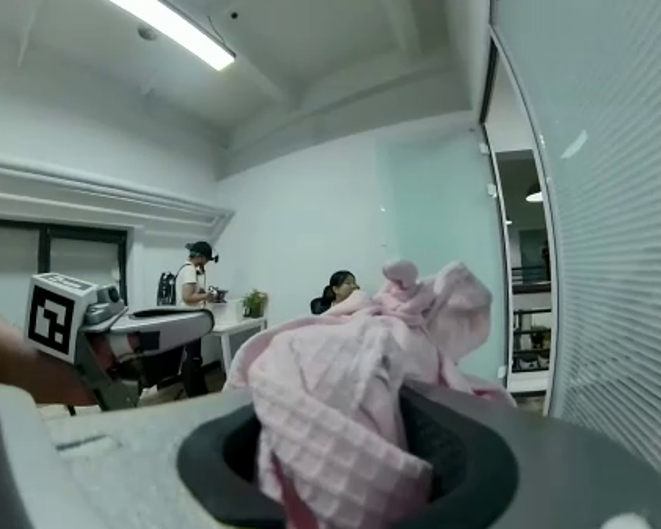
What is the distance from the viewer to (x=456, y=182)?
5.606 feet

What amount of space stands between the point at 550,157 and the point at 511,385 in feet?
5.948

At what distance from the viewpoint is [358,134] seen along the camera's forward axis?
2.135 m

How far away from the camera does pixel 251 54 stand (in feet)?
6.409

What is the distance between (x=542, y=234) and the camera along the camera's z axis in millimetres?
1490

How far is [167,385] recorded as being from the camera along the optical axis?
2438mm

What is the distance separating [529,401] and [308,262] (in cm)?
239.2

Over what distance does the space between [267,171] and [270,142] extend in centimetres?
43.4

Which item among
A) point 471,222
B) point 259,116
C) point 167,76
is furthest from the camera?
point 259,116

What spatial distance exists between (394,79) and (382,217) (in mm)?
1529

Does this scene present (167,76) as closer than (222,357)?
Yes

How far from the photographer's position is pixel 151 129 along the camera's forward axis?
2282mm

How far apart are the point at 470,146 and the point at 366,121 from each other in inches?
41.52

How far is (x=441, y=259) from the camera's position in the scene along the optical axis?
1774mm

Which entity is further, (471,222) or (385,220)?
(385,220)

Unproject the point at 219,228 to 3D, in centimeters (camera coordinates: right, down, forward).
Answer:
(-153.0, -48.9, 311.0)

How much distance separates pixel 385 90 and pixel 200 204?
93.04 inches

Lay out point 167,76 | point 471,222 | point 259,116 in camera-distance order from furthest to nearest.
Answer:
point 259,116 > point 167,76 > point 471,222

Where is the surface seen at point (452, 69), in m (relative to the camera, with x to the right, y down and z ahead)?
(1.165, -1.926, 1.753)

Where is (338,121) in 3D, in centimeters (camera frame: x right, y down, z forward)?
(6.4, -153.2, 231.7)

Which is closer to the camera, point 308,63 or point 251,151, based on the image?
point 308,63

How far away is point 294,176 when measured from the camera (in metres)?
2.493

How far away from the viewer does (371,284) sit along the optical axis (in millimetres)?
2068
